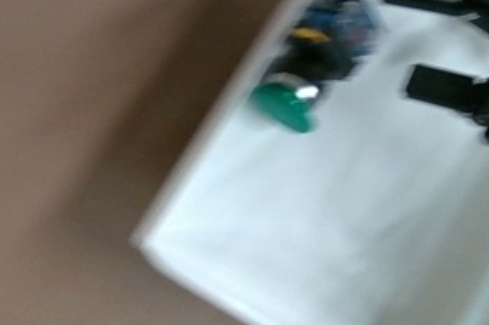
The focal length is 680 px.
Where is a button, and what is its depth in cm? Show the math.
Pixel: (315, 58)
Edge pixels: (286, 36), (345, 79)
Size in pixels = sqrt((345 - 286)^2 + (79 - 36)^2) = 73 px
Real size ≈ 4.1 cm
Depth = focal length * real size / size in pixels = 680 * 4.1 / 73 = 38.2 cm
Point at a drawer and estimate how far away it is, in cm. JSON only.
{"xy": [350, 228], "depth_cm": 47.5}
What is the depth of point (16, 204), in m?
0.389
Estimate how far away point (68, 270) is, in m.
0.428
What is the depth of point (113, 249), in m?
0.445
